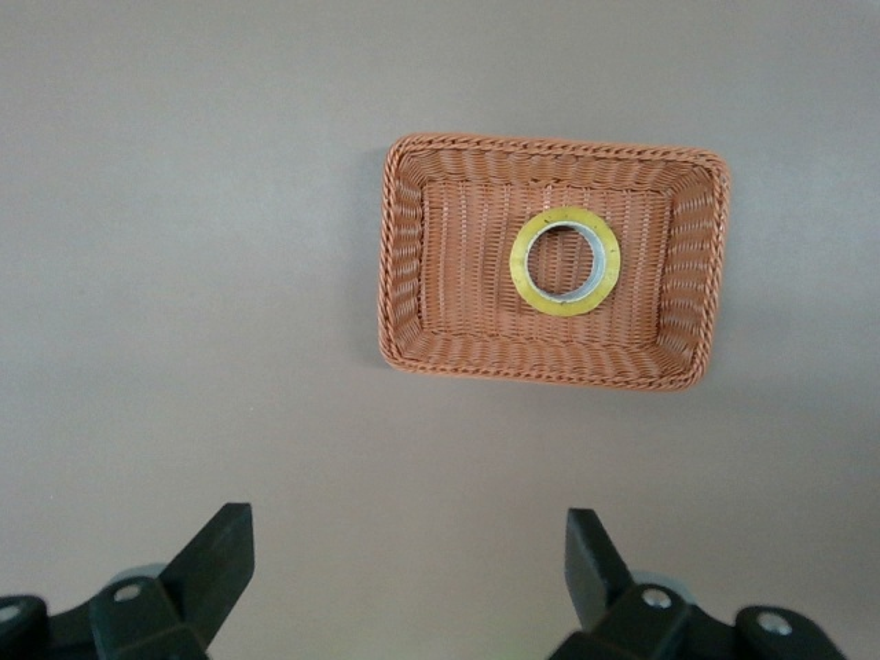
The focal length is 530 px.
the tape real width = 4.5in.
